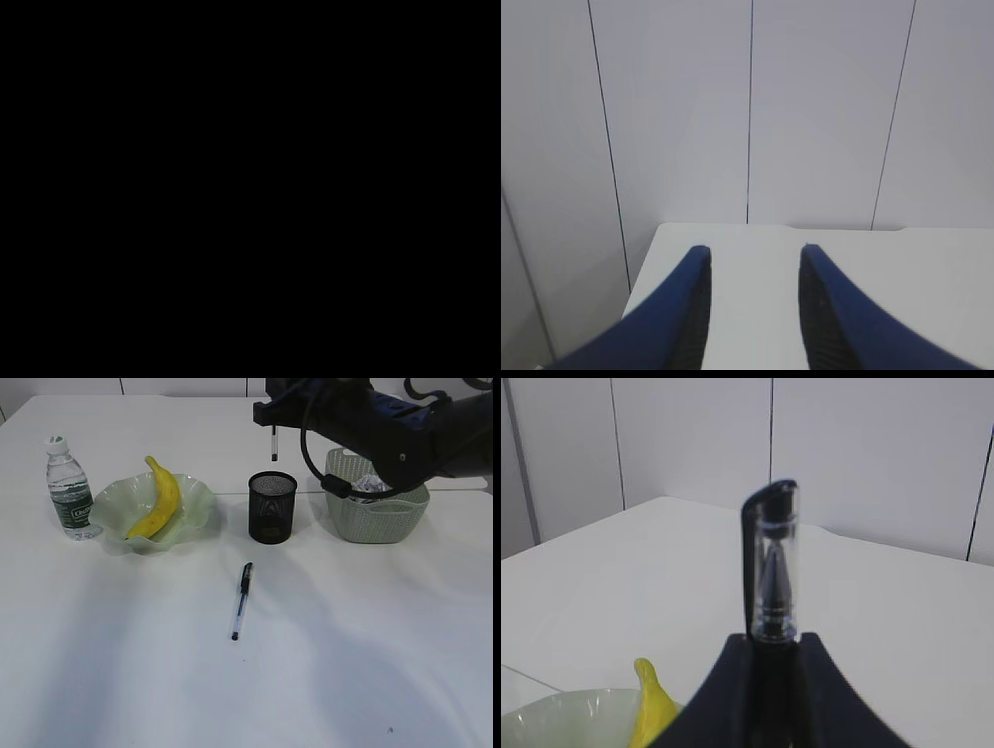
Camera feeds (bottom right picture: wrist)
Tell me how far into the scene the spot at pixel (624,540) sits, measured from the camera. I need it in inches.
36.8 inches
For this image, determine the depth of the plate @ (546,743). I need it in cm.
44.2 centimeters
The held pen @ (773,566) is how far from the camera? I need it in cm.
10.5 centimeters
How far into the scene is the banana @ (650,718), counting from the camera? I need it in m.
0.420 meters
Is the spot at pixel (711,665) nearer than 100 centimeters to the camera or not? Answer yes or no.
Yes
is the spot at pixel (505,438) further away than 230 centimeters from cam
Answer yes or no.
No
